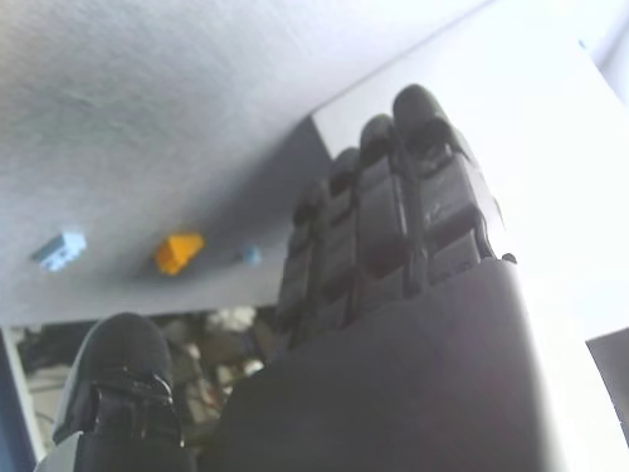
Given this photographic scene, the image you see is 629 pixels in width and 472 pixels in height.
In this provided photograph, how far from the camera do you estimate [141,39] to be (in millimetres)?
164

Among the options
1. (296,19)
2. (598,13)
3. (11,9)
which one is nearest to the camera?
(11,9)

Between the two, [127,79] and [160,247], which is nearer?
[127,79]

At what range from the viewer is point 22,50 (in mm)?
147

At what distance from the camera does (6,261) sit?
27.2cm

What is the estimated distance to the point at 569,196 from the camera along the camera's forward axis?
20.6 centimetres

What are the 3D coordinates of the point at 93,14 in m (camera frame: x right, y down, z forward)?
(-0.077, -0.077, 0.147)

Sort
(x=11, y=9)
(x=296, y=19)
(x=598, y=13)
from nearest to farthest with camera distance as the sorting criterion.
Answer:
(x=11, y=9), (x=296, y=19), (x=598, y=13)

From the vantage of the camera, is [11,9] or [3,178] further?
[3,178]

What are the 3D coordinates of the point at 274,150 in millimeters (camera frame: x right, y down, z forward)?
(-27, -59, 289)

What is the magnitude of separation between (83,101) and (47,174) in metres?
0.056

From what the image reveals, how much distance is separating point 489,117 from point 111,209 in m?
0.234

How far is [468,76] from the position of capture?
23.3cm

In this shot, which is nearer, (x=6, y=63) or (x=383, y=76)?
(x=6, y=63)

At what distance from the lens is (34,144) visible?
19.0 centimetres

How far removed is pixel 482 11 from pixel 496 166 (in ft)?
0.293

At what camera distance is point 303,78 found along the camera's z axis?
23.0 cm

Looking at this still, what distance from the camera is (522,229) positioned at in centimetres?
21.1

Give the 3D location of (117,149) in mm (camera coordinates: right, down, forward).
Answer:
(-103, -45, 218)

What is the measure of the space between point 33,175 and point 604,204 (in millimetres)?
282

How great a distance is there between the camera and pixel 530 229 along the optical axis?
20.9cm

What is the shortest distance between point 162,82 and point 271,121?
0.077m

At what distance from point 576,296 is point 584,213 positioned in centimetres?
4.1
